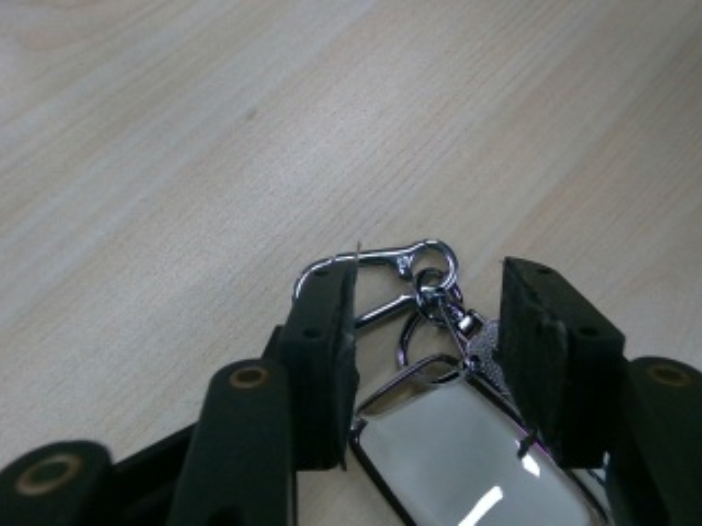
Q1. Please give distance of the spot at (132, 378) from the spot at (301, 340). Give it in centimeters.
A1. 7.3 centimeters

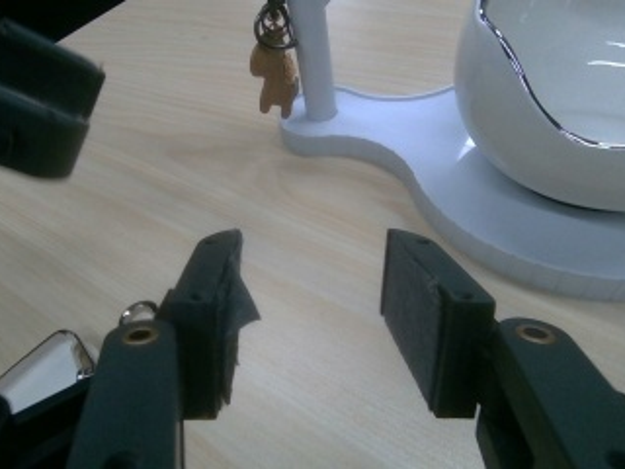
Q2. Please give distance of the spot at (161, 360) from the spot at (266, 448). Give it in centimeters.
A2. 12.6 centimeters

